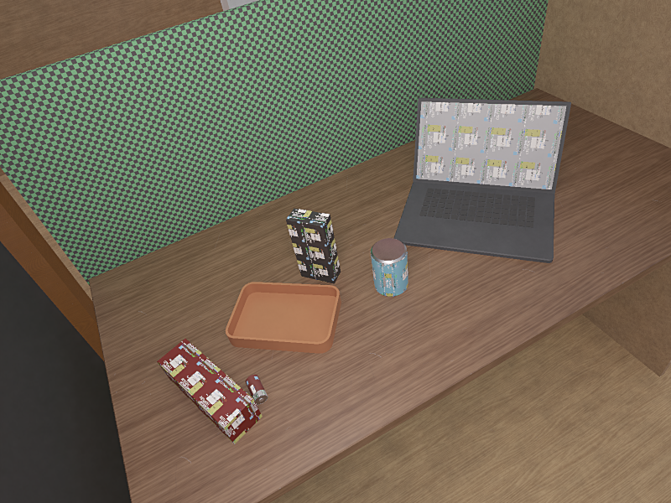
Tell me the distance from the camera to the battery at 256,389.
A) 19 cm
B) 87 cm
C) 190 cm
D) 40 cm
B
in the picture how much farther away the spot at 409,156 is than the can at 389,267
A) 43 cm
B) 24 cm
A
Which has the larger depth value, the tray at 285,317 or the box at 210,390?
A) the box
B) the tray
B
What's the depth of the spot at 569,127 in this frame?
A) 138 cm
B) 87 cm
A
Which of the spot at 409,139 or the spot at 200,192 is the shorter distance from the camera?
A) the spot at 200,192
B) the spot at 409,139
A
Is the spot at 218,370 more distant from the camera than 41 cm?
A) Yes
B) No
A
